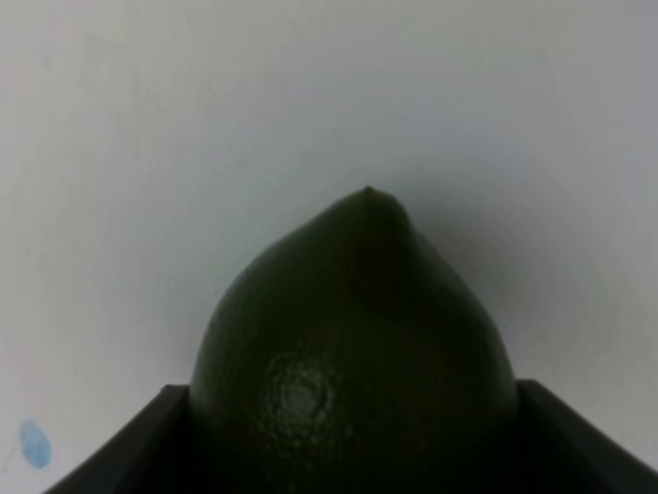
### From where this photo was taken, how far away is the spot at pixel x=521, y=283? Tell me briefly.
The spot at pixel x=521, y=283 sits about 15.6cm away.

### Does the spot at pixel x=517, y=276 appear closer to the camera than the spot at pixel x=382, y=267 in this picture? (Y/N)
N

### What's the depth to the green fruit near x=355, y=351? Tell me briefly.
Around 8.7cm.

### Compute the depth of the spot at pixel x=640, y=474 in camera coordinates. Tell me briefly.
Roughly 8.0cm from the viewpoint.

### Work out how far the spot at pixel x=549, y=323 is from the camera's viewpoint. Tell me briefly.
15.9cm or so.

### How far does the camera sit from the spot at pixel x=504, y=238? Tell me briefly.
Approximately 15.3cm.

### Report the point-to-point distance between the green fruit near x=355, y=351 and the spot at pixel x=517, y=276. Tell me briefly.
That's roughly 8.1cm.

